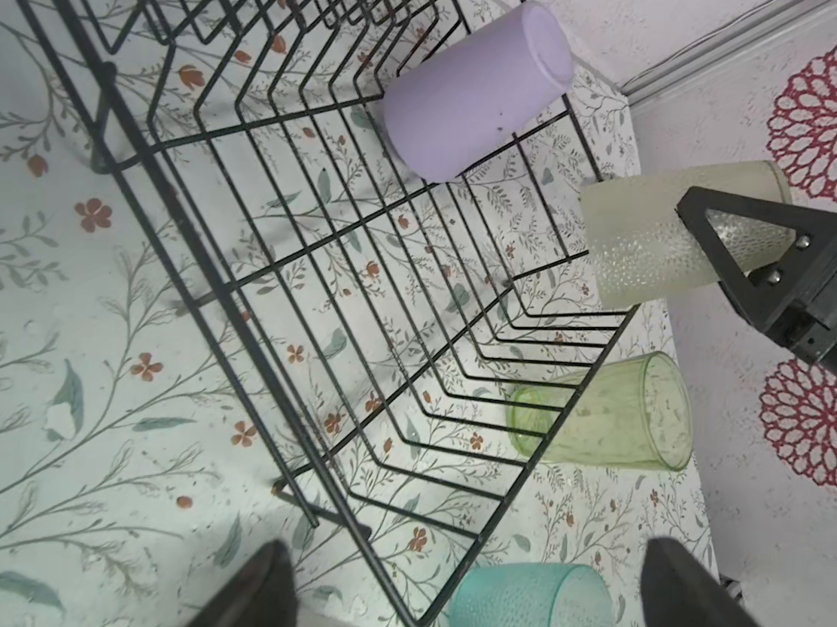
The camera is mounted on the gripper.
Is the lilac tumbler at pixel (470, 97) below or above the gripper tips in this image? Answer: above
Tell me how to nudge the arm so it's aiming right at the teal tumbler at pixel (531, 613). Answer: 1.4 inches to the right; 8.8 inches down
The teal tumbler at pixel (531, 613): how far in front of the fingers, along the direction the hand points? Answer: 5.1 inches
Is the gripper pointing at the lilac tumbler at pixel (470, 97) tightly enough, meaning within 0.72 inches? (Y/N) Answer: N
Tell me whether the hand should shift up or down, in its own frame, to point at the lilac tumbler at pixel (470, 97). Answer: up
